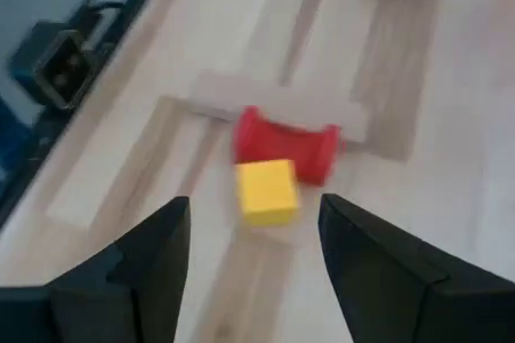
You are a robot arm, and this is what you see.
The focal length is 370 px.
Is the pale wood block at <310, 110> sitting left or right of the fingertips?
Right.
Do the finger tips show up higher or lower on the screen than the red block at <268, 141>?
Lower.
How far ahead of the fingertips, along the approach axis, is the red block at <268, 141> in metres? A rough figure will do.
0.13 m.
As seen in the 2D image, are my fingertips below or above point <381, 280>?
Above.
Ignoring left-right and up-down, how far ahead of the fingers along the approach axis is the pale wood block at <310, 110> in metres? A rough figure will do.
0.15 m.
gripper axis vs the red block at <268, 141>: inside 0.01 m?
No.
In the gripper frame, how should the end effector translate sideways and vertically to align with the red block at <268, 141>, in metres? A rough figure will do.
Right by 0.02 m, then down by 0.02 m.
